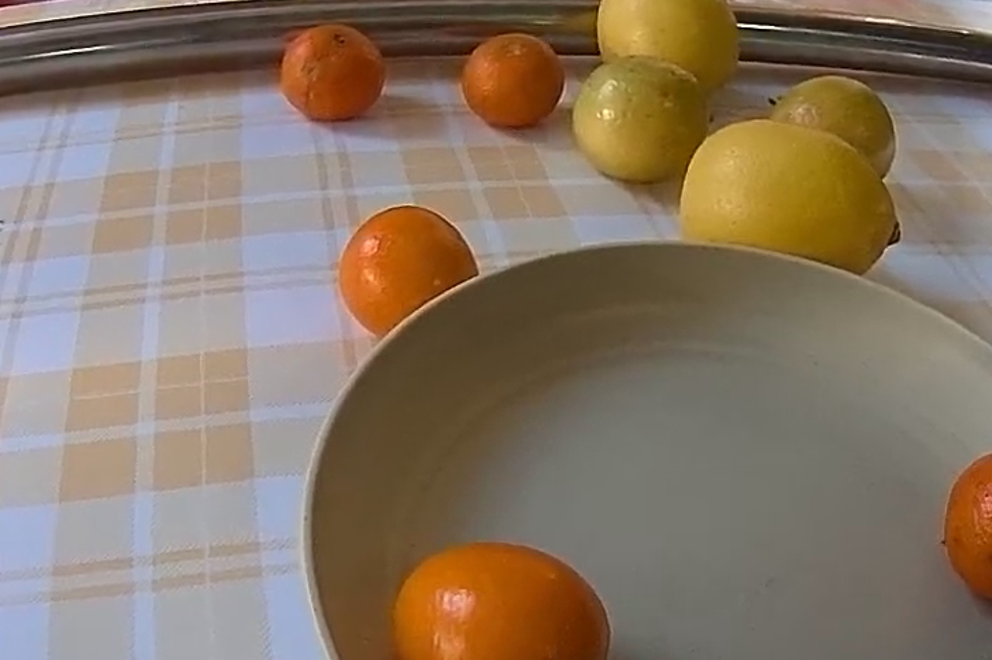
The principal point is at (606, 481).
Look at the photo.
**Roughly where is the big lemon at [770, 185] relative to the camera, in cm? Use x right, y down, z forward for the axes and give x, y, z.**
(5.4, -7.9, 27.7)

